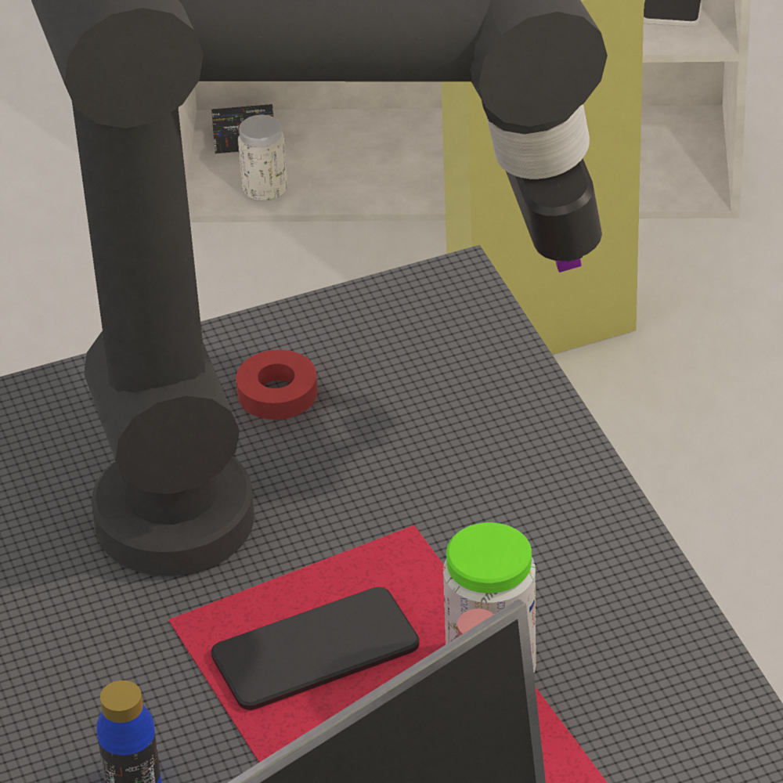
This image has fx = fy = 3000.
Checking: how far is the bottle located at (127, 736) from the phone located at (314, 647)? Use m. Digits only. 0.21
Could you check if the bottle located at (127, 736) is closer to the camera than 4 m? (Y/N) Y.
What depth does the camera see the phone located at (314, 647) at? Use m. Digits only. 2.34
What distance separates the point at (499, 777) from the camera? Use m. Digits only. 2.12
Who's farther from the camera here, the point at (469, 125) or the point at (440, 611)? point at (469, 125)
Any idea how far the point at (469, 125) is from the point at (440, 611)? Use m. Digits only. 1.32
